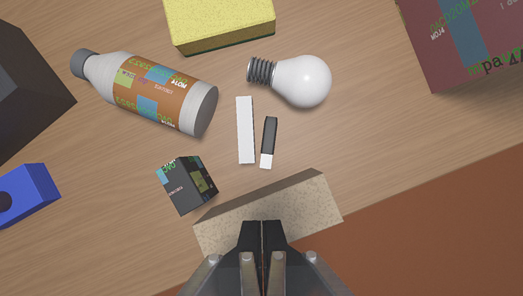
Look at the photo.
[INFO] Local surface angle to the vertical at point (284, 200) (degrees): 90°
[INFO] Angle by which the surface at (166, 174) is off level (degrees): 0°
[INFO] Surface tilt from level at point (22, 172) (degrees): 0°
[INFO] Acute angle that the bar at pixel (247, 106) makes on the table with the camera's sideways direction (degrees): 87°
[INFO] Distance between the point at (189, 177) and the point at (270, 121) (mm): 99 millimetres
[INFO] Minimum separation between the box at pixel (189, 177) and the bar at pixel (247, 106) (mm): 36 millimetres
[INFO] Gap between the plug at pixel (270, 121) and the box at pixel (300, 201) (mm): 15 millimetres
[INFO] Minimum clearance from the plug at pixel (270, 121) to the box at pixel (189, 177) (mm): 51 millimetres
